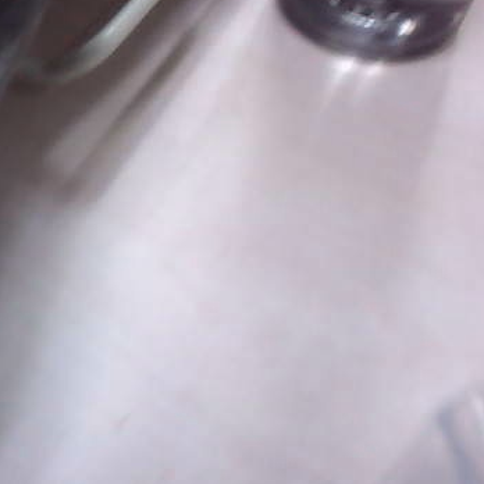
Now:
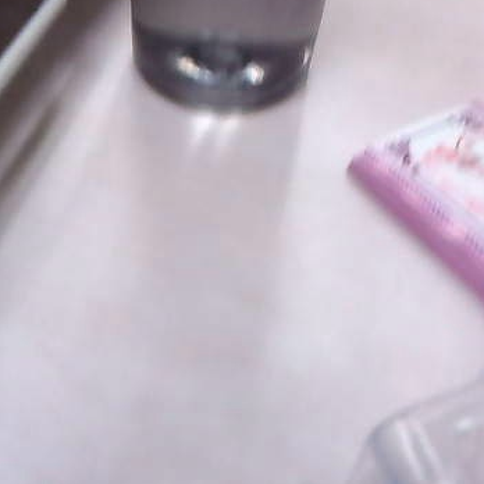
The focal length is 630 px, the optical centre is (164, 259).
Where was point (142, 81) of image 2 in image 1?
[284, 18]
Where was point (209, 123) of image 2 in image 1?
[350, 67]
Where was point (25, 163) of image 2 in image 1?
[159, 85]
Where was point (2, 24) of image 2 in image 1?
out of view
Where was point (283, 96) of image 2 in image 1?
[429, 50]
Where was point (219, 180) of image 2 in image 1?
[357, 126]
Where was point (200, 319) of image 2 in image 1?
[331, 260]
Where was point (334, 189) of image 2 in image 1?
[480, 150]
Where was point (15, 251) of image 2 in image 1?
[145, 169]
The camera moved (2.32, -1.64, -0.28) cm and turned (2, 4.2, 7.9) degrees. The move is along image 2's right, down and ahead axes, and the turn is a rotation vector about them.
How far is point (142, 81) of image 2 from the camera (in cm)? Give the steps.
Same point in image 1: (284, 18)
Lens distortion: small
Without the rotation = (284, 18) rotated by (-2, -4.2, -7.9) degrees = (204, 34)
Disparity in x = 204 - 142 = 62 px
Pixels from centre = 204 - 164 = 40 px
Depth = (focal length * move right - pixels from centre * move ahead) / disparity = (630 * 2.32 - 40 * (-0.28)) / 62 = (1461.6 - (-11.2)) / 62 = 1472.8 / 62 = 23.8 cm
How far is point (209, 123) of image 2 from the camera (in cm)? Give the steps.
Same point in image 1: (350, 67)
Lens distortion: small
Without the rotation = (350, 67) rotated by (-2, -4.2, -7.9) degrees = (274, 74)
Disparity in x = 274 - 209 = 65 px
Pixels from centre = 274 - 164 = 110 px
Depth = (focal length * move right - pixels from centre * move ahead) / disparity = (630 * 2.32 - 110 * (-0.28)) / 65 = (1461.6 - (-30.8)) / 65 = 1492.4 / 65 = 23.0 cm
